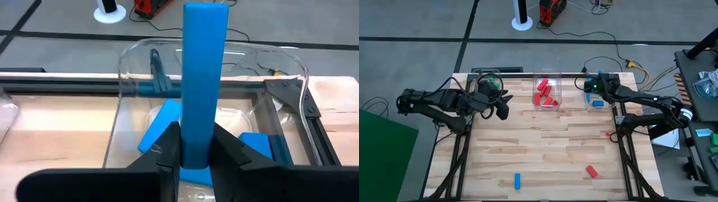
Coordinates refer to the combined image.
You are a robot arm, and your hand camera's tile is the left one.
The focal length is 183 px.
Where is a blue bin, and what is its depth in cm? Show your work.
Position in the image: (213, 121)
Endpoints: (182, 85), (219, 86)
Span in pixels = √((219 - 182)² + (86 - 85)²) = 37 px
Physical span ≈ 1.6 cm
Distance = focal length · physical span / span in pixels = 183 · 1.6 / 37 = 7.9 cm
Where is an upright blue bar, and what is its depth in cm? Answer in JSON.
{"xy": [204, 78], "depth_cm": 7.5}
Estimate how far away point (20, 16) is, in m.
1.669
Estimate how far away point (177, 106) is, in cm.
23.8
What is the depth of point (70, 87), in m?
0.256
